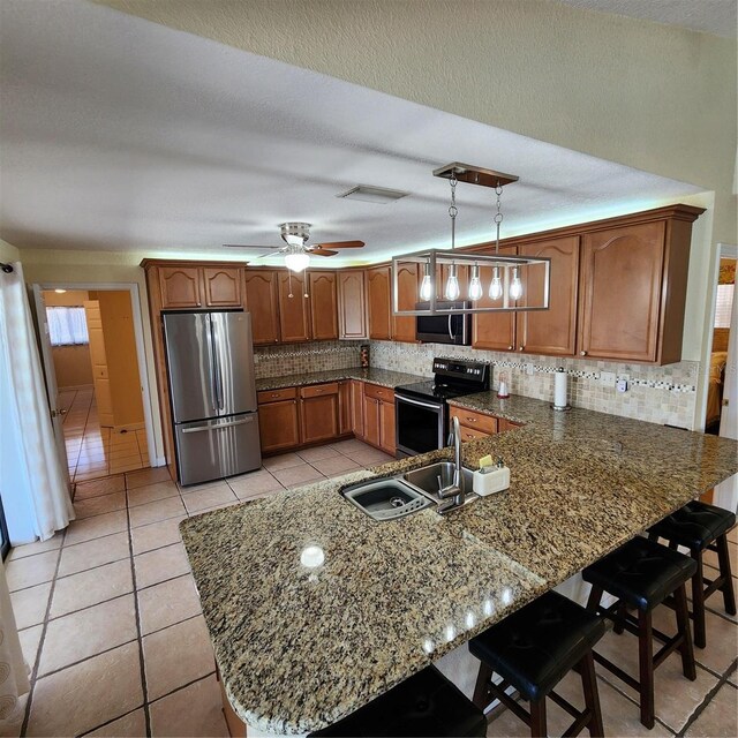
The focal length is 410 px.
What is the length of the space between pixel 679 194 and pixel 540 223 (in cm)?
101

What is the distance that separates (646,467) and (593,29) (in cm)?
206

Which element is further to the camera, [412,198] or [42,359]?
[42,359]

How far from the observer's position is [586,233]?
2.87 metres

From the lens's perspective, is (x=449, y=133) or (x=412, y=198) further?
(x=412, y=198)

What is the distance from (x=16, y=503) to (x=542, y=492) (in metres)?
3.80

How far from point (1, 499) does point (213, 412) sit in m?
1.72

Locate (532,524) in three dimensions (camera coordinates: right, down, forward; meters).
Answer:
(0.65, 0.62, 1.64)

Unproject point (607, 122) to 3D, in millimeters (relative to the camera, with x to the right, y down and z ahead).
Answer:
(1041, -1076, 1794)

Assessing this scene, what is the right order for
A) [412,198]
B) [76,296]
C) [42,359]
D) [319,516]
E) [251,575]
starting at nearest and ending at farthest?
[251,575] < [319,516] < [412,198] < [42,359] < [76,296]

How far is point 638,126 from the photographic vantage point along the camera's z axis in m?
1.92

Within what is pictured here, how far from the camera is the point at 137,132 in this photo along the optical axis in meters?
1.47

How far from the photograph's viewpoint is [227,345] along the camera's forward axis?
4.19 metres

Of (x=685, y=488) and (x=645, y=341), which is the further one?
(x=645, y=341)

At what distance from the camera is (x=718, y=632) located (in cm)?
224

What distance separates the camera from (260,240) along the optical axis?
375 cm

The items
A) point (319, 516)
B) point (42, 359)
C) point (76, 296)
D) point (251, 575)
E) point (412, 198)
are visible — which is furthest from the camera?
point (76, 296)

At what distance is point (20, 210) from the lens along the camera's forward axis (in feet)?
8.05

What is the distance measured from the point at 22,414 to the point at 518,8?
3.87 m

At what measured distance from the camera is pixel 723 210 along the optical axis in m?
2.62

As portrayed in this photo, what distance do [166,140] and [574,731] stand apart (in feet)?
8.80

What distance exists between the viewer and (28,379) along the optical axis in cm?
305

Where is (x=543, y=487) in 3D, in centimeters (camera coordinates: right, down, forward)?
(84, 57, 197)
